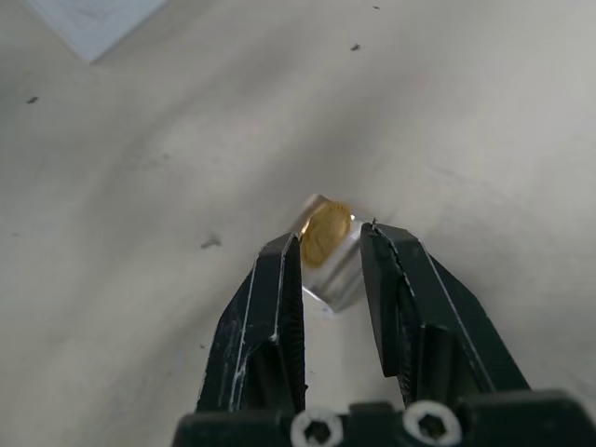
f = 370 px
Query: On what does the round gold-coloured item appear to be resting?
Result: A shiny, silvery rectangular object
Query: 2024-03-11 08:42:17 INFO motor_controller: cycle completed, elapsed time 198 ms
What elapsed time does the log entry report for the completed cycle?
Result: 198 ms
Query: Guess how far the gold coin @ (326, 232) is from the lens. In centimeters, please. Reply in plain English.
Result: It's roughly 12.6 centimetres from the lens.
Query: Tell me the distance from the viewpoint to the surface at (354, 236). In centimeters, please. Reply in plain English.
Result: The surface at (354, 236) sits about 12.6 centimetres away.
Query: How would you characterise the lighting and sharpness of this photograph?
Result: Dim lighting and somewhat soft focus
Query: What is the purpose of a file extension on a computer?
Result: A file extension indicates the type of a file and helps the operating system determine which program should open it.
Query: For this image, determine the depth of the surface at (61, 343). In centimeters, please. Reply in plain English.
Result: I'd say 14.6 centimetres.
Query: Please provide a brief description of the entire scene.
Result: Two dark gripper fingers extend from the bottom of the view towards a round gold-coloured item on a shiny, silvery piece. The surrounding surface is pale, with a few small dark specks and soft shadows. The corner of a white object is visible at the upper left.
